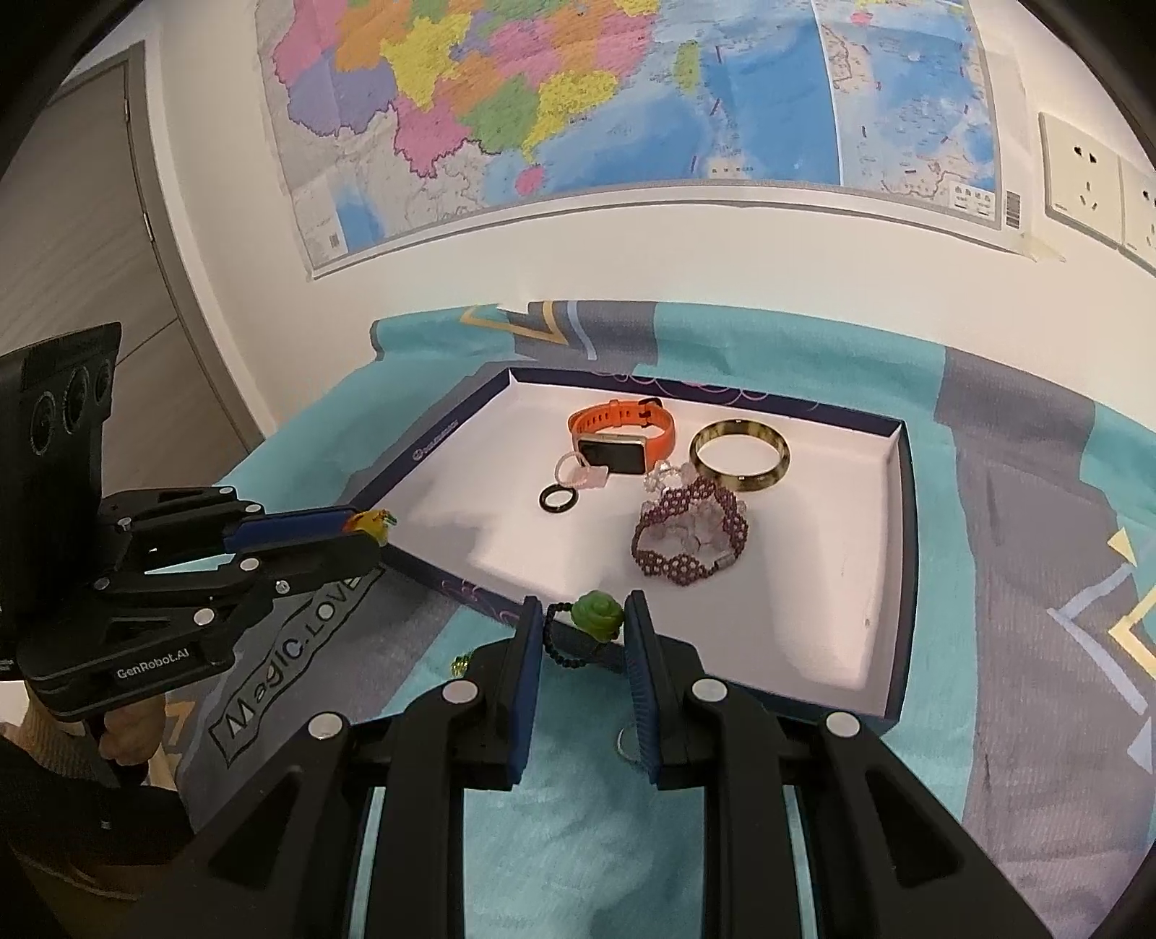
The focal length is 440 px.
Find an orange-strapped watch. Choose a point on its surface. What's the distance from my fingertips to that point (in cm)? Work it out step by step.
Where the fingertips would meet: pixel (584, 621), depth ≈ 12.9 cm
Orange-strapped watch: pixel (632, 454), depth ≈ 25.4 cm
Ahead = object depth − fingertip depth = 25.4 − 12.9 = 12.5 cm
Right of the fingertips ≈ 2.9 cm
Down from the fingertips ≈ -6.2 cm
Straight-line distance = √(ahead² + right² + down²) = √(12.5² + 2.9² + (-6.2)²) = 14.3 cm
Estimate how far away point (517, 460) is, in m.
0.296
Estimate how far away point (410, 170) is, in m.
0.381
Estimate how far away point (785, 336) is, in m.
0.311
